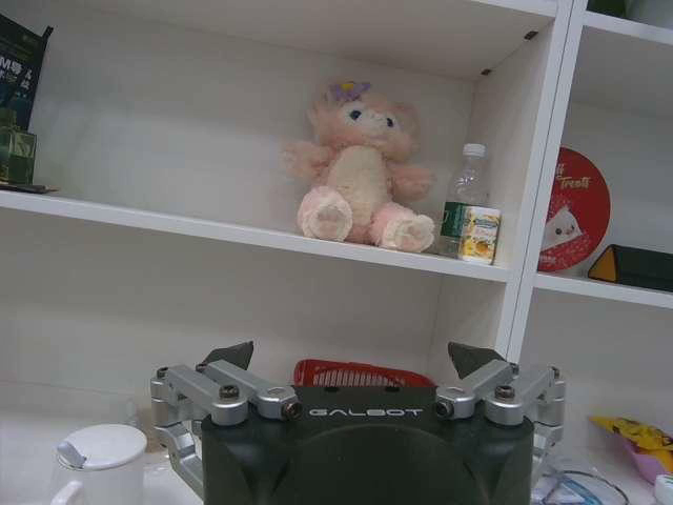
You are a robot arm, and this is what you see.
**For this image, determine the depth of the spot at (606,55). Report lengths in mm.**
587 mm

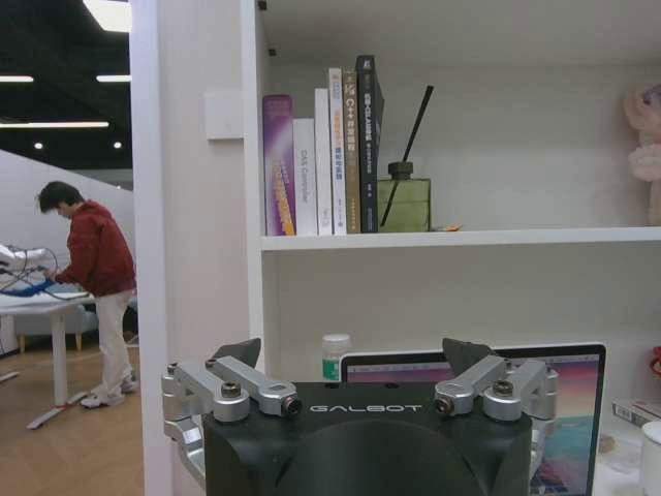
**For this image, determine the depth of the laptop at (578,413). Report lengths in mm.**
463 mm

